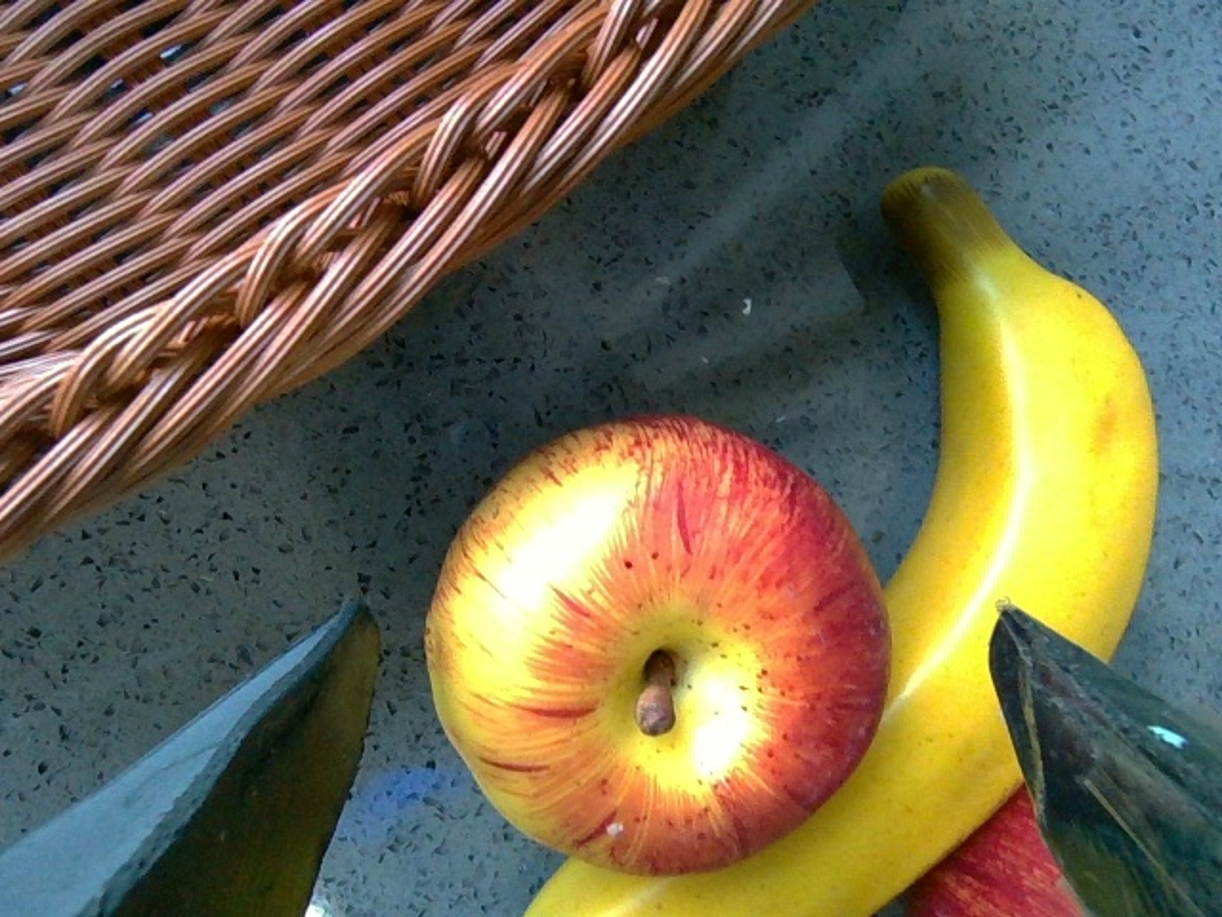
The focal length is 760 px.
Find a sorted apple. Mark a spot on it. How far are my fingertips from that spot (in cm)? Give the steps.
Where the fingertips would meet: pixel (677, 629), depth ≈ 10.2 cm
Sorted apple: pixel (659, 639), depth ≈ 10.8 cm
Forward = object depth - fingertip depth = 10.8 - 10.2 = 0.6 cm
Right of the fingertips ≈ -0.2 cm
Down from the fingertips ≈ 0.3 cm
Total distance = √(forward² + right² + down²) = √(0.6² + (-0.2)² + 0.3²) = 0.7 cm
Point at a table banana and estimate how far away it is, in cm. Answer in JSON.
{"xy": [1045, 486], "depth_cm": 14.5}
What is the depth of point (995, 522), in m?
0.148
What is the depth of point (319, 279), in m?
0.090
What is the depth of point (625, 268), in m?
0.170
